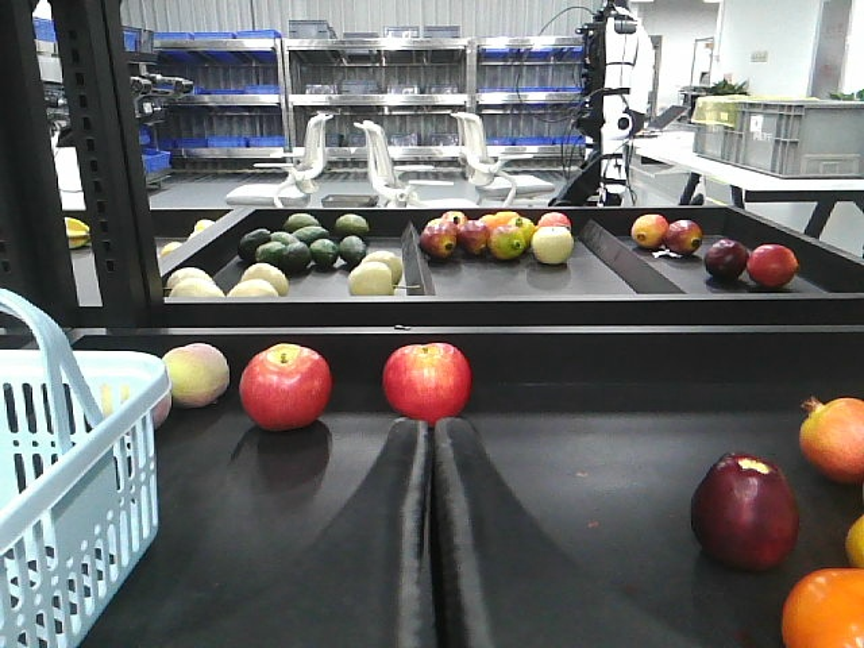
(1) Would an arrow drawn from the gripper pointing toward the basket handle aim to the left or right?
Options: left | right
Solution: left
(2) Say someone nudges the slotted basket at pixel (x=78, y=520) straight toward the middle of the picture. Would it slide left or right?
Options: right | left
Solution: right
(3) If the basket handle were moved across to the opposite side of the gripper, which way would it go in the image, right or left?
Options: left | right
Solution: right
